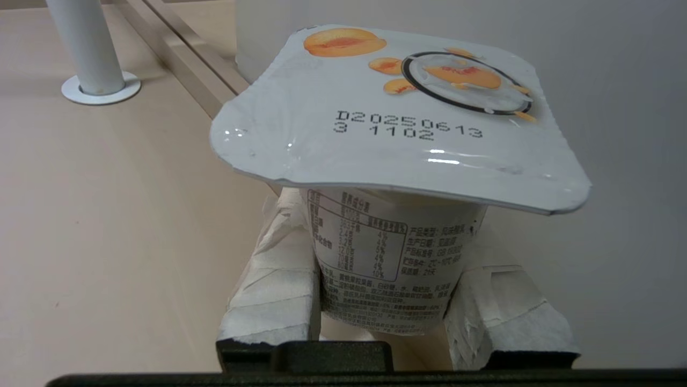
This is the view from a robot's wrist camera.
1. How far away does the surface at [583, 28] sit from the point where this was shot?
4.0 in
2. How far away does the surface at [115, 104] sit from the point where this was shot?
11.3 in
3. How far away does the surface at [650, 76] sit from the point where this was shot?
3.7 in
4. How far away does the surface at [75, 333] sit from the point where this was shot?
6.4 in
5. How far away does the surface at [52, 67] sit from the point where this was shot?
12.1 in
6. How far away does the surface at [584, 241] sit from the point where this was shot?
4.9 in
